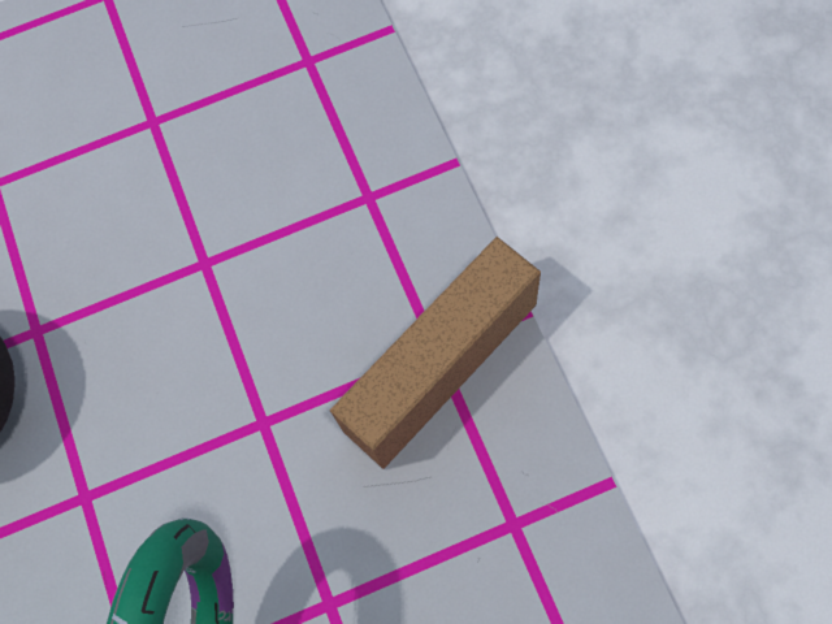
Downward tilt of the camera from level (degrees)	70
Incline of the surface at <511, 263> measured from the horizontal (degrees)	0
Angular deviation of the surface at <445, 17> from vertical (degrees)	90
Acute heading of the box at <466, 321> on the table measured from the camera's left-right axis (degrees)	47
